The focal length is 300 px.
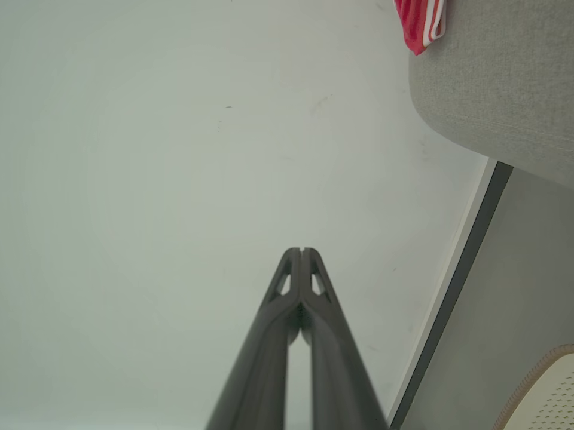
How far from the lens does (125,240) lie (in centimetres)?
65.8

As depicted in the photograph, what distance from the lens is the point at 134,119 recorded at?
56.1cm

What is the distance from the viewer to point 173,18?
498 mm

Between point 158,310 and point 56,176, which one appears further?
point 158,310

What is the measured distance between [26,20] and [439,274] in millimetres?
966

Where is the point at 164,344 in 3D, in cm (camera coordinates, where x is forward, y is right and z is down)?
(78.5, -33.9, 35.5)

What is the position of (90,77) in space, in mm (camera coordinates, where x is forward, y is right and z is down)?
(532, -343, -240)

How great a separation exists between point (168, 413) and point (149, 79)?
975 millimetres

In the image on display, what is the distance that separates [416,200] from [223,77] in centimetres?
45.5

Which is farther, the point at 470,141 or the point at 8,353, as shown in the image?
the point at 8,353

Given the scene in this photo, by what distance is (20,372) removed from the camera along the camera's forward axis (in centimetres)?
82.2

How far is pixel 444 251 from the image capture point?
2.225ft

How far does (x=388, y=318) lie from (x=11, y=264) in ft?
3.06

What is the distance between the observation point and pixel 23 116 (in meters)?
0.55

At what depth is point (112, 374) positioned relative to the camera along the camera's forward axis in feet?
2.72

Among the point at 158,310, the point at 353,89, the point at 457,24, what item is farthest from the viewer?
the point at 158,310

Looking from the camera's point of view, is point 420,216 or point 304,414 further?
point 304,414

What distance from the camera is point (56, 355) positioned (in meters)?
0.79

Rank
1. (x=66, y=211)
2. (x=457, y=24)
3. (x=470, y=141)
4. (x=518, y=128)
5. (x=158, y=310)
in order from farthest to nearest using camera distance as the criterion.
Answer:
(x=158, y=310) → (x=66, y=211) → (x=470, y=141) → (x=457, y=24) → (x=518, y=128)

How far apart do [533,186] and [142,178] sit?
2.571 ft

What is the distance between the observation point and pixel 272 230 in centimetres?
65.3

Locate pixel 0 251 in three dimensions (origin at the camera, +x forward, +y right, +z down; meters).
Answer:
(0.661, -0.649, 0.083)

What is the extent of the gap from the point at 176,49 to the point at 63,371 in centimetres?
92.0
